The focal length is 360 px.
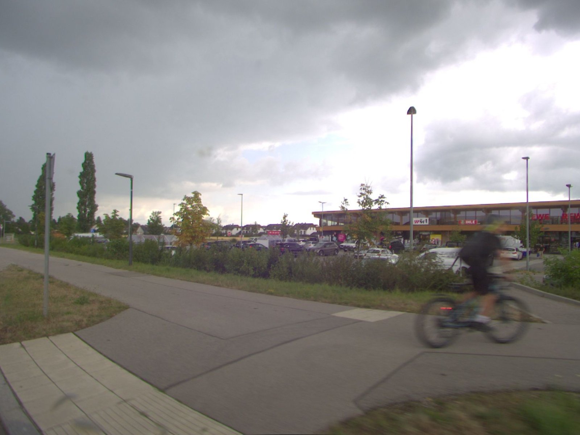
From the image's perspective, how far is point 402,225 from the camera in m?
69.1

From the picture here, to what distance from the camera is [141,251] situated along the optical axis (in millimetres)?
22102

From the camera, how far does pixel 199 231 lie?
22.7 metres

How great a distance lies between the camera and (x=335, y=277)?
1189 centimetres

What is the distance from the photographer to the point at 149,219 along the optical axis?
79323 mm

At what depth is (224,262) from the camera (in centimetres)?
1626

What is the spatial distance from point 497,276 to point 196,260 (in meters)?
16.2

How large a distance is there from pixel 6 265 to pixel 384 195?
1680cm

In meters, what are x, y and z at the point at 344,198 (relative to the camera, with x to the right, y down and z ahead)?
(2.12, -0.71, 13.76)

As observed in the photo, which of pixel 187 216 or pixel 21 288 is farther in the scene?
pixel 187 216

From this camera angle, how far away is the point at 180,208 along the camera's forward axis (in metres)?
23.9

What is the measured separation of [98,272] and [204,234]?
32.8ft

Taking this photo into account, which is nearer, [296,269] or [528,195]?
[296,269]

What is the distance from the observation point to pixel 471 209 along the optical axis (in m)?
67.9

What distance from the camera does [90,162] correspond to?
71.2 meters

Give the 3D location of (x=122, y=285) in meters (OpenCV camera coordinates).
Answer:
(-4.64, 1.82, 9.83)

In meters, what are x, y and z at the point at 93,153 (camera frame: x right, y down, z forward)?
(-39.67, -12.39, 72.08)

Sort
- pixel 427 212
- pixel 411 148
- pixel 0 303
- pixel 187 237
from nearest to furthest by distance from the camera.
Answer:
pixel 0 303, pixel 411 148, pixel 187 237, pixel 427 212

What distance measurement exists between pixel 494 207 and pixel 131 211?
212 ft

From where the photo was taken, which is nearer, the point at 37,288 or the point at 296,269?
the point at 37,288

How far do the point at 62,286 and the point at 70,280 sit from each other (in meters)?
1.40

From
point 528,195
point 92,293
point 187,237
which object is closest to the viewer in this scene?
point 92,293

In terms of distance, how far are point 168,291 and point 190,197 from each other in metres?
15.3
